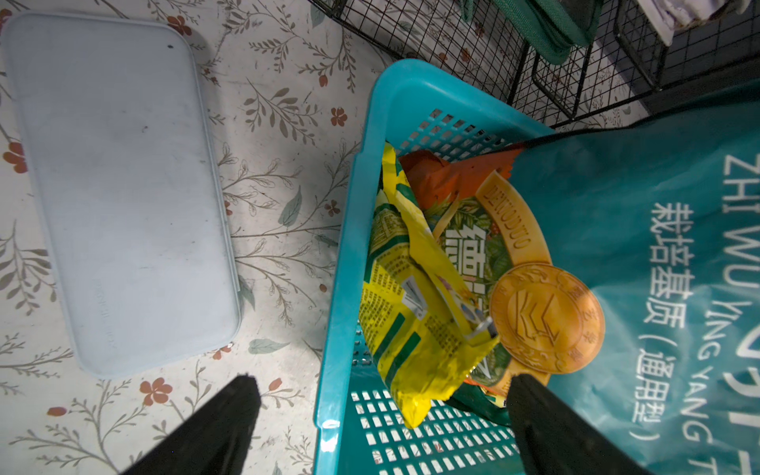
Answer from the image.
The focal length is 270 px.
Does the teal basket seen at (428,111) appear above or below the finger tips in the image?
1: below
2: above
2
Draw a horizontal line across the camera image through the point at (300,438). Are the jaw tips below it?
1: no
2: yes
1
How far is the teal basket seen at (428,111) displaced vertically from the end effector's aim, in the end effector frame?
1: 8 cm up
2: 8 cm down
1
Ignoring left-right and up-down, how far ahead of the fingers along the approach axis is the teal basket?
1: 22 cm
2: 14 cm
2
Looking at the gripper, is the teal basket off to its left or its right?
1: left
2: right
2
